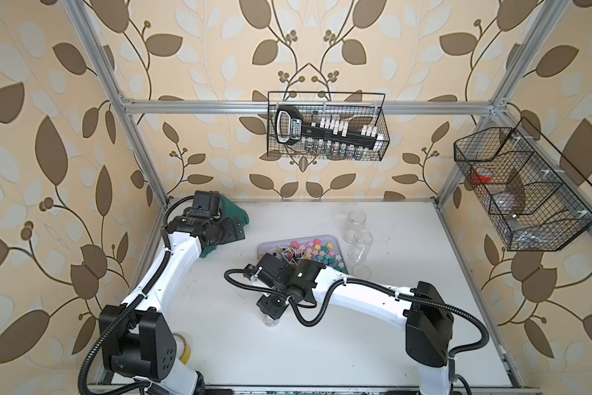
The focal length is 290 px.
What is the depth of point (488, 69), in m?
0.852
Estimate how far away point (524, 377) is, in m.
0.835
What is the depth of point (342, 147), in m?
0.889
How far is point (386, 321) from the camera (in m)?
0.514
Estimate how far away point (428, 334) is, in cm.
46.2
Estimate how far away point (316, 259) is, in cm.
103.0
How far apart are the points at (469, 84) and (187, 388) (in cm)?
113.7
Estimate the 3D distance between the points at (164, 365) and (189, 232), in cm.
24.0
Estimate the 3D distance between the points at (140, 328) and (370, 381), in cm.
64.8
